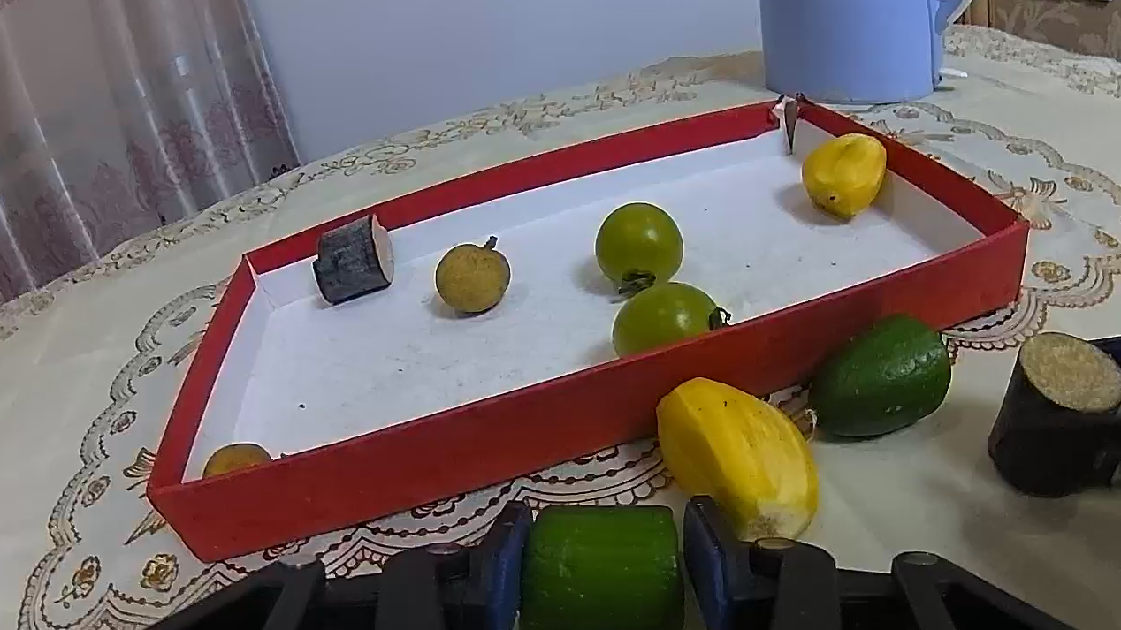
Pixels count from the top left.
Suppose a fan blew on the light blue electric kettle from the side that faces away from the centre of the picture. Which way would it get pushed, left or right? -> left
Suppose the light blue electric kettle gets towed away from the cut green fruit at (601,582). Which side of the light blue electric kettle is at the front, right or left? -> right
